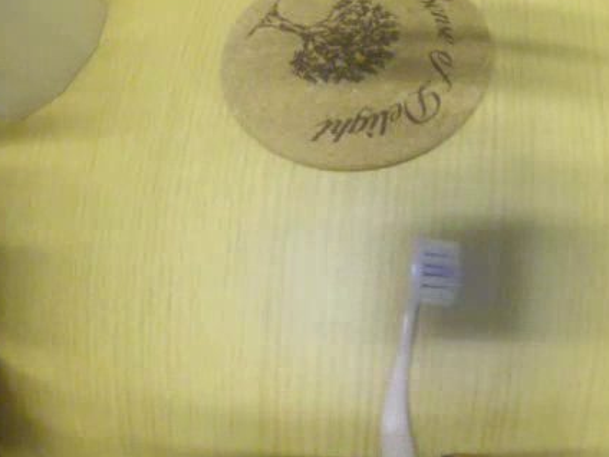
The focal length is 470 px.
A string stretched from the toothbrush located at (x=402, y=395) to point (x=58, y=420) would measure 12.5 centimetres.
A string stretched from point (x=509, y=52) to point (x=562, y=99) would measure 2.4 centimetres.
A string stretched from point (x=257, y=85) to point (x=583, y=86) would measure 10.2 centimetres.
